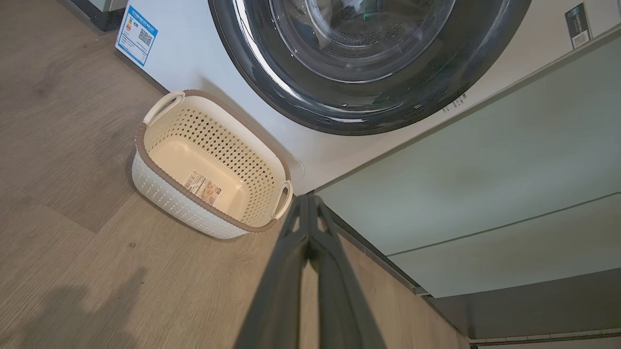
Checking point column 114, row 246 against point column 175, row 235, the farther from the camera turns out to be point column 175, row 235.
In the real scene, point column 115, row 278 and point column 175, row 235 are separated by 118 mm, point to point.
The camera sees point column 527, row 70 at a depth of 393 mm.
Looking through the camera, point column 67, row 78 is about 447 mm away.
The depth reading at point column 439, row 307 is 1137 mm.
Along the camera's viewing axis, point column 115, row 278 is 379 mm out.
